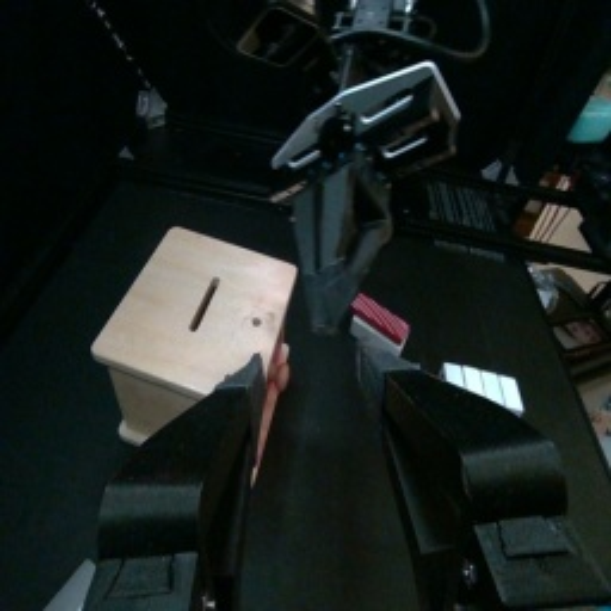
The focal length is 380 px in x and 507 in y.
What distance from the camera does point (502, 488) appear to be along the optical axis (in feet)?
0.234

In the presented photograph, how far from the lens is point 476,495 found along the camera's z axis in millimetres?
71

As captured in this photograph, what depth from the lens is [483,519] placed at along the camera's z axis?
7.1 centimetres

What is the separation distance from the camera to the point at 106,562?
68 mm

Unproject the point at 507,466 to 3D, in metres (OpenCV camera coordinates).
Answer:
(0.039, 0.023, 0.072)

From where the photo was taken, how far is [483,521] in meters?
0.071

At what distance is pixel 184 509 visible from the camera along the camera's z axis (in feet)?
0.227

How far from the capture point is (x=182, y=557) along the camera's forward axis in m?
0.069

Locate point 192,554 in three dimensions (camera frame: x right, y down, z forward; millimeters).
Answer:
(-21, 34, 69)

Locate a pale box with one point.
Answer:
(204, 335)

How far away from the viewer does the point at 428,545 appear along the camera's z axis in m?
0.101
